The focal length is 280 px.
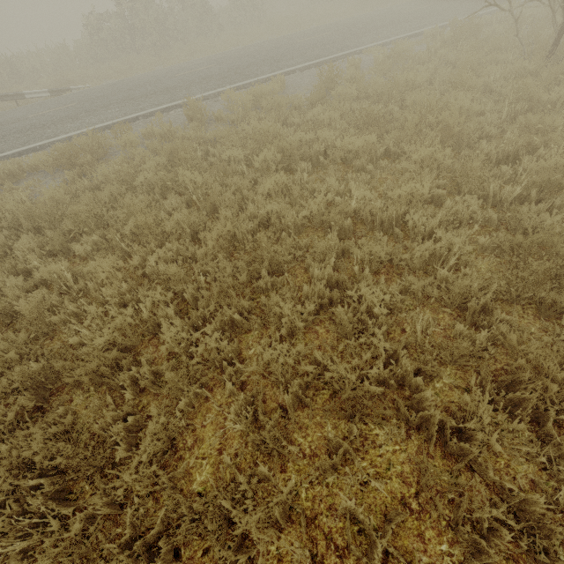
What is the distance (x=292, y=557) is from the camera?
1944 millimetres

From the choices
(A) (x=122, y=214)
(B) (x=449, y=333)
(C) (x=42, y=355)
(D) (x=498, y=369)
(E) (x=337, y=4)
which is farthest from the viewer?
(E) (x=337, y=4)

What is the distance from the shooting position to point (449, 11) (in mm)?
12719

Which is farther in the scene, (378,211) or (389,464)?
(378,211)

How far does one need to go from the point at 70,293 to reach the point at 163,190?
2494 millimetres

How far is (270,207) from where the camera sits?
448 centimetres

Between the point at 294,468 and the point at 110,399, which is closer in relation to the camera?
the point at 294,468

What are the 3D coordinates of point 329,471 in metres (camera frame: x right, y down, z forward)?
(0.38, 1.52, 2.26)

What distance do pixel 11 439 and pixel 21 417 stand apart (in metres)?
0.66

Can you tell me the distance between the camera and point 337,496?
227 centimetres

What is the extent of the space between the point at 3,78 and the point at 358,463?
2590 centimetres

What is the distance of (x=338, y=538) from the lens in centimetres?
211

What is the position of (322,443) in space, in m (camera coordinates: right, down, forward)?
(0.36, 1.43, 2.50)

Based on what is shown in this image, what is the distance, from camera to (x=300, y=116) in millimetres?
7781

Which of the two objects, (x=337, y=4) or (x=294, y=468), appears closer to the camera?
(x=294, y=468)

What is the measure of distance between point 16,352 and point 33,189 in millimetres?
5612

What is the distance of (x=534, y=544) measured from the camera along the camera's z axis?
1926 mm

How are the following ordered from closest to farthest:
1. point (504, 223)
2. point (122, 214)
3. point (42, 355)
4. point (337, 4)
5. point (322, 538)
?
point (322, 538), point (42, 355), point (504, 223), point (122, 214), point (337, 4)

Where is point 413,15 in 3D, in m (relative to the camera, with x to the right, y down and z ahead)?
(6.18, -12.50, 13.22)

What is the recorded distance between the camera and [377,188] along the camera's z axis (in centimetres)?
507

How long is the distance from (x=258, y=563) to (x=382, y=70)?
10971 mm

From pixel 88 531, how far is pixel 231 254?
336 centimetres

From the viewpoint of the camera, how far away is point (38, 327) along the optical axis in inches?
143
